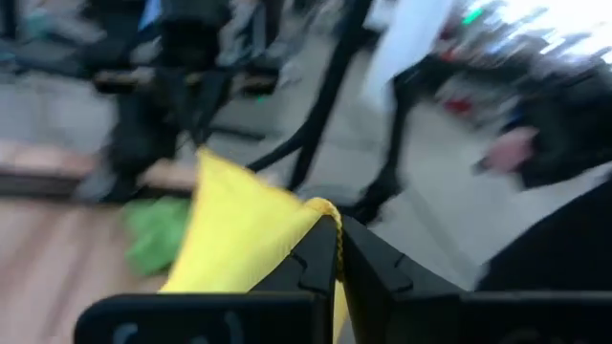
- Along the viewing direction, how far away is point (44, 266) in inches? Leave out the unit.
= 19.8
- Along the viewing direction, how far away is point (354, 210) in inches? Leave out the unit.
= 34.2
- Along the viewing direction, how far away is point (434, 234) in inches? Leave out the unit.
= 91.8
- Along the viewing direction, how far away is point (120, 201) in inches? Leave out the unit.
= 25.1
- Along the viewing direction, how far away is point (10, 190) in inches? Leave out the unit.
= 23.0
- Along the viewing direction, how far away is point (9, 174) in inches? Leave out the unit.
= 24.1
